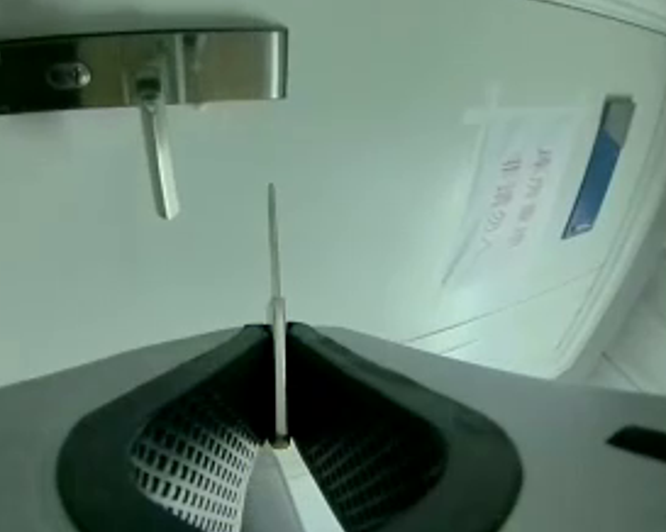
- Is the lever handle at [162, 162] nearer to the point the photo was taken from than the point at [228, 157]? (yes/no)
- Yes
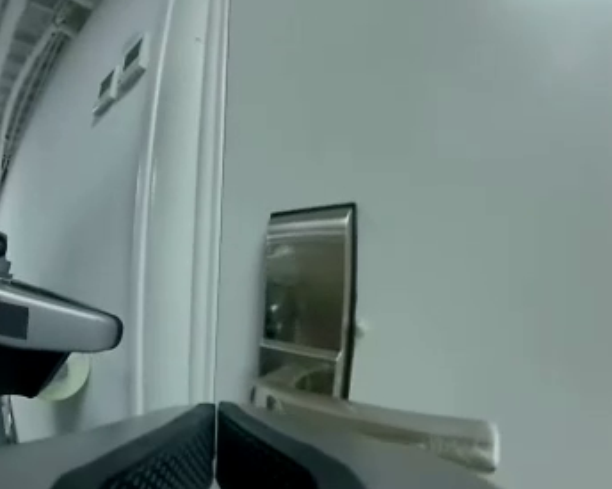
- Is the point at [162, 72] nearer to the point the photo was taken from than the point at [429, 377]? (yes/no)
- No
